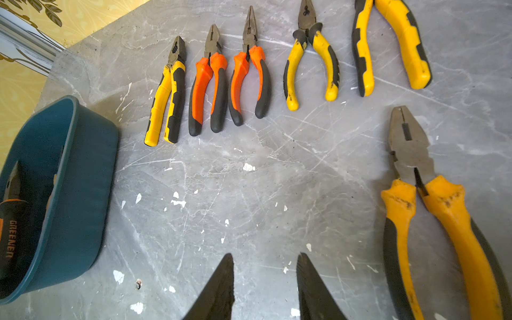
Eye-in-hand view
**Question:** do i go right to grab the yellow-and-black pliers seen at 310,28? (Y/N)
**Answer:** Y

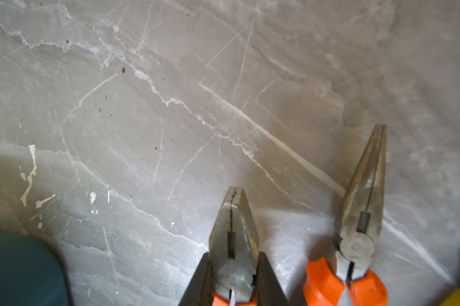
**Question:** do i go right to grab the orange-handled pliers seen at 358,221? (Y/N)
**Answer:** Y

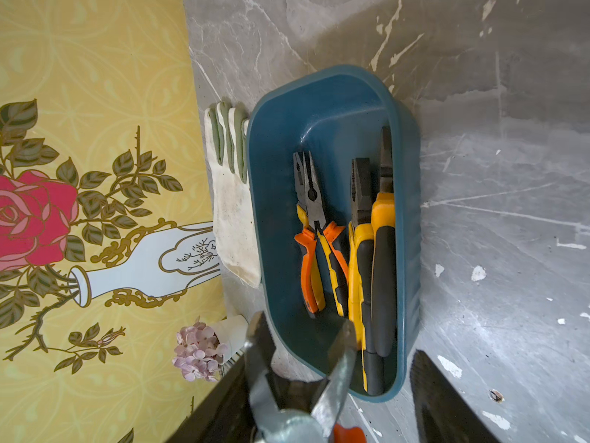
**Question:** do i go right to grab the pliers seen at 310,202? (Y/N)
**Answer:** N

